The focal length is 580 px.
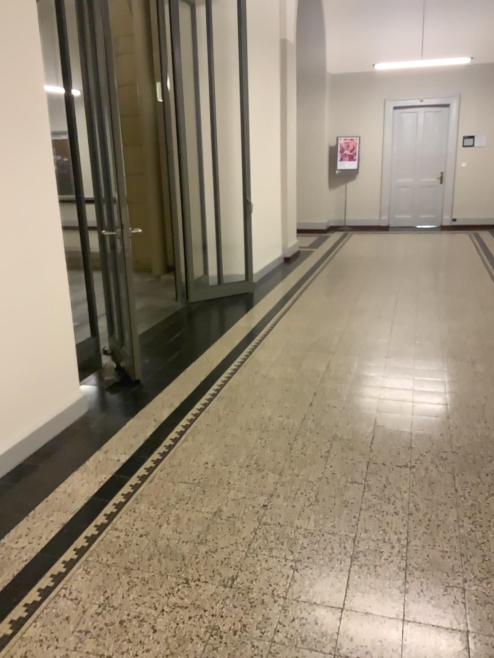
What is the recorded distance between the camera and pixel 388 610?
1977 mm

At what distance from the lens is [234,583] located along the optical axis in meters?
2.11

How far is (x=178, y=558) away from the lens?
2.25m

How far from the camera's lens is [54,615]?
1.99 m

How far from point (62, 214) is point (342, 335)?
8.06ft

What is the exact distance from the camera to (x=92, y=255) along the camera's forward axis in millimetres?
4413

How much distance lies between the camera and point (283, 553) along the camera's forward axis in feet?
7.43

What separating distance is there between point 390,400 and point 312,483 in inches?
43.5

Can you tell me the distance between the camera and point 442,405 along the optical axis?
352 centimetres

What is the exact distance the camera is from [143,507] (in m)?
2.58

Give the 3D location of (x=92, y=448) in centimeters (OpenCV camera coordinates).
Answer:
(-83, 64, 311)

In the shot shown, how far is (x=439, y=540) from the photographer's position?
91.0 inches

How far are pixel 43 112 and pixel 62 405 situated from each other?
63.7 inches

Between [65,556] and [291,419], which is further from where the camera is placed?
[291,419]

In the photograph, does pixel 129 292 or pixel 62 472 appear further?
pixel 129 292

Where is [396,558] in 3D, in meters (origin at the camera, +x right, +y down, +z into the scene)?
(0.57, 0.88, 2.21)

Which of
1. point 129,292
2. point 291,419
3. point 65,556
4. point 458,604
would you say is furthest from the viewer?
point 129,292

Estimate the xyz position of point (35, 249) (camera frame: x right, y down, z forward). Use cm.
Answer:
(-111, -42, 300)

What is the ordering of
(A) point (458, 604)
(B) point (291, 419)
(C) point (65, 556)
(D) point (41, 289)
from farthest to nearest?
(B) point (291, 419) → (D) point (41, 289) → (C) point (65, 556) → (A) point (458, 604)

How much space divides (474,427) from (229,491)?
1475 mm

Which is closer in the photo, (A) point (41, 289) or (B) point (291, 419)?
(A) point (41, 289)

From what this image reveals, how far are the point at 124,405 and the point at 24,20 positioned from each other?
7.28ft

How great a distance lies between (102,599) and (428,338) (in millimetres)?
3475
